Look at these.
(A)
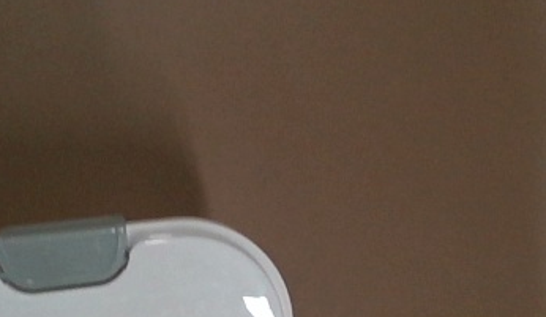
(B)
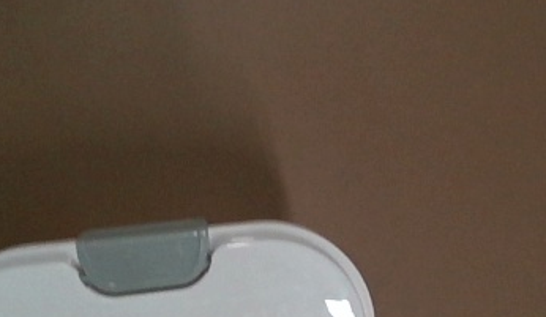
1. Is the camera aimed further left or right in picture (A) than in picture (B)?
right
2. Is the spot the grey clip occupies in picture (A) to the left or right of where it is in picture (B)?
left
